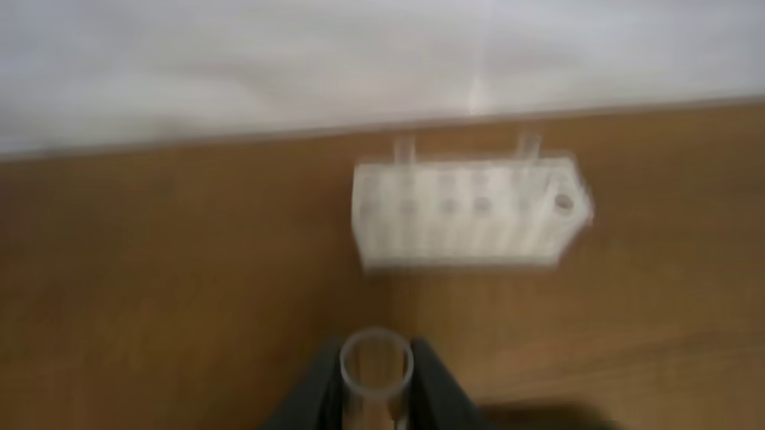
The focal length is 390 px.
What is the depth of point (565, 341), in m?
0.326
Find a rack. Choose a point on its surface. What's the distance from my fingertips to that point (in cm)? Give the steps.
Where the fingertips would meet: at (374, 359), depth ≈ 9.6 cm
Rack: at (465, 215), depth ≈ 31.5 cm
Forward = object depth - fingertip depth = 31.5 - 9.6 = 21.9 cm
Right of the fingertips ≈ 7.4 cm
Down from the fingertips ≈ -3.6 cm
Total distance = √(forward² + right² + down²) = √(21.9² + 7.4² + (-3.6)²) = 23.4 cm
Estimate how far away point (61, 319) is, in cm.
37.3
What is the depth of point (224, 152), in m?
0.464
